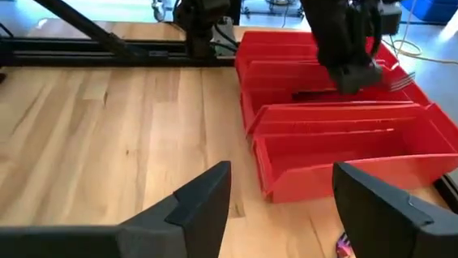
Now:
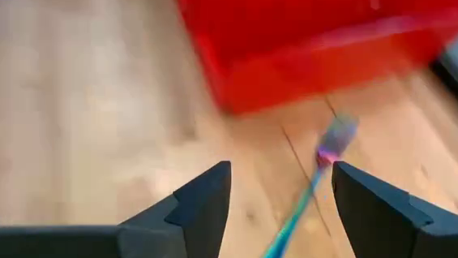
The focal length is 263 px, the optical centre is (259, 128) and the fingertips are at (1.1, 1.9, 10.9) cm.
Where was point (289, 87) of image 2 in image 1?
[321, 188]
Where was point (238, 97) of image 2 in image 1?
[281, 191]
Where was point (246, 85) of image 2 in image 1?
[291, 184]
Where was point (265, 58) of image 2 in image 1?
[308, 167]
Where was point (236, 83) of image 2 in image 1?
[284, 182]
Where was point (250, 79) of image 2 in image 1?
[295, 180]
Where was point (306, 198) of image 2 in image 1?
out of view
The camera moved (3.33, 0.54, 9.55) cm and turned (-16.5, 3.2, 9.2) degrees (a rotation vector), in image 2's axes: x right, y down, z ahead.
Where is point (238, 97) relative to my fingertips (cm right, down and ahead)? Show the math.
In image 1: (281, 191)
Lens distortion: small
Without the rotation = (281, 191) rotated by (16.5, -3.2, -9.2) degrees = (269, 111)
Parallax in x = 269 - 238 = 31 px
Pixels from centre = 269 - 259 = 10 px
Depth = (focal length × move right - pixels from centre × move ahead) / parallax = (263 × 3.33 - 10 × 9.55) / 31 = (875.79 - 95.5) / 31 = 780.29 / 31 = 25.2 cm
Right of the camera = (x - centre x) × depth / focal length = (238 - 259) × 25.2 / 263 = -2.0 cm
Down from the camera = (y - centre y) × depth / focal length = (97 - 128) × 25.2 / 263 = -3.0 cm
Offset = (right, down, depth) - fingertips = (-2.0, -3.0, 25.2) - (1.1, 1.9, 10.9) = (-3.1, -4.9, 14.3) cm
Between the fingers? no
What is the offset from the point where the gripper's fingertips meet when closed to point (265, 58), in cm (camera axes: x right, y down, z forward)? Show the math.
In image 1: (308, 167)
Lens distortion: small
Without the rotation = (308, 167) rotated by (16.5, -3.2, -9.2) degrees = (292, 84)
Parallax in x = 292 - 265 = 27 px
Pixels from centre = 292 - 259 = 33 px
Depth = (focal length × move right - pixels from centre × move ahead) / parallax = (263 × 3.33 - 33 × 9.55) / 27 = (875.79 - 315.15) / 27 = 560.64 / 27 = 20.8 cm
Right of the camera = (x - centre x) × depth / focal length = (265 - 259) × 20.8 / 263 = 0.5 cm
Down from the camera = (y - centre y) × depth / focal length = (58 - 128) × 20.8 / 263 = -5.5 cm
Offset = (right, down, depth) - fingertips = (0.5, -5.5, 20.8) - (1.1, 1.9, 10.9) = (-0.6, -7.4, 9.9) cm
Between the fingers? no
